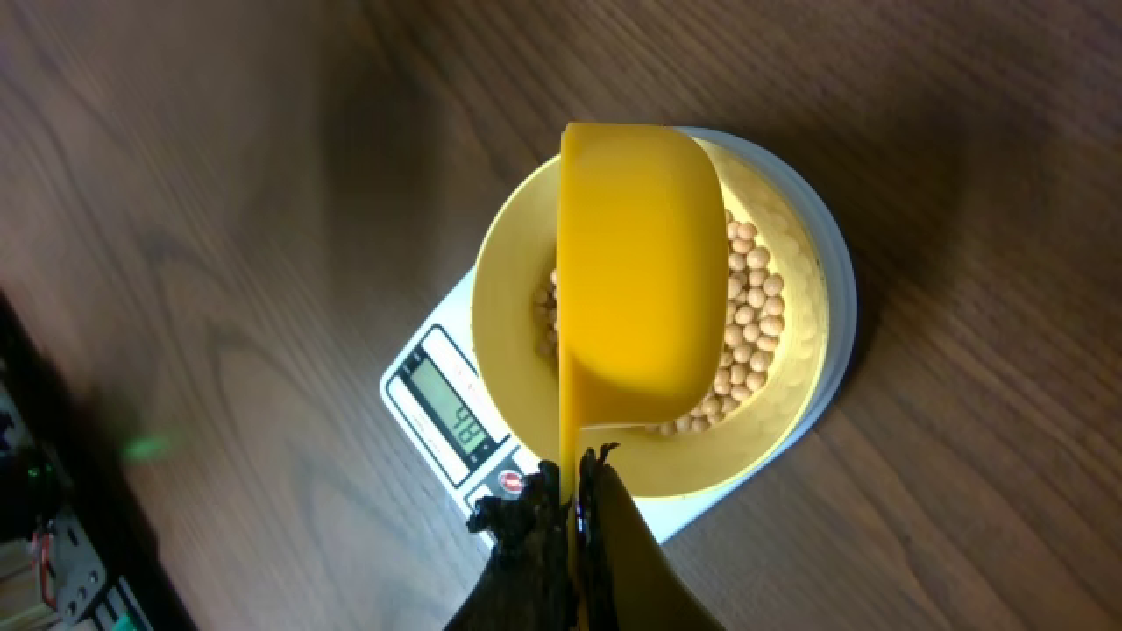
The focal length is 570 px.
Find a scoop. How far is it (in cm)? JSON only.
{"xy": [640, 207], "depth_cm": 9.9}
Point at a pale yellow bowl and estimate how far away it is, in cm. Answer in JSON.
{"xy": [672, 467], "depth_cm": 19.4}
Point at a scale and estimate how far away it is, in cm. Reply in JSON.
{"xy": [433, 393], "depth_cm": 29.1}
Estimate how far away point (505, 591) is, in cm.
6.4
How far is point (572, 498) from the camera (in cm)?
8.7
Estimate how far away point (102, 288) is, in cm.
42.6
